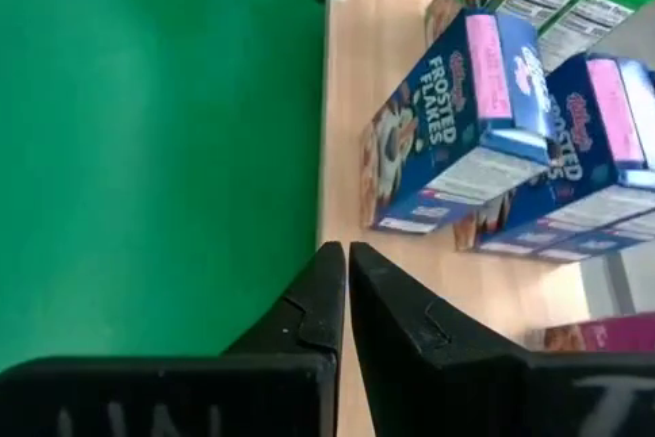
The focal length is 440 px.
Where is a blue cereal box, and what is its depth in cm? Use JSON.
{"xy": [458, 144], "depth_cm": 18.7}
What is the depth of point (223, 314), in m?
0.274
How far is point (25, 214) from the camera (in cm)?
26.4
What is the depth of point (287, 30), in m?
0.379
